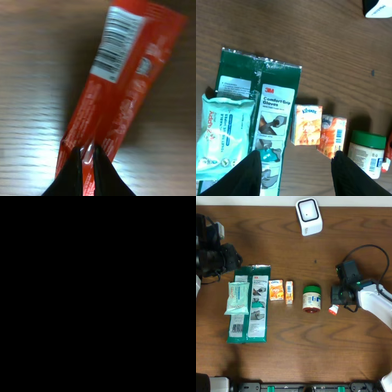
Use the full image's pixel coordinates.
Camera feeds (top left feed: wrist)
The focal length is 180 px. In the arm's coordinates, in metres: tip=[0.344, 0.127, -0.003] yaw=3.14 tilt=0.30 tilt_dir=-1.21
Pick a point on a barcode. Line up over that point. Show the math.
Barcode: pixel (113, 43)
Spot straight below the gripper: (82, 162)
Offset right in the picture ≈ 0.014 m
Offset up in the picture ≈ 0.060 m
Picture right, in the arm's axes = (cos(yaw), sin(yaw)) = (cos(3.14), sin(3.14)) = (-1.000, 0.002)
Picture up, in the arm's axes = (-sin(yaw), cos(yaw)) = (-0.002, -1.000)
Move = offset right * picture right + offset up * picture up = 0.014 * (-1.000, 0.002) + 0.060 * (-0.002, -1.000) = (-0.014, -0.060) m
Goal = tip + move = (0.344, 0.127) + (-0.014, -0.060) = (0.330, 0.067) m
Distance to move = sqrt((-0.014)^2 + (-0.060)^2) = 0.062 m
Lined up already (within 0.02 m)? 0.062 >= 0.02, so no
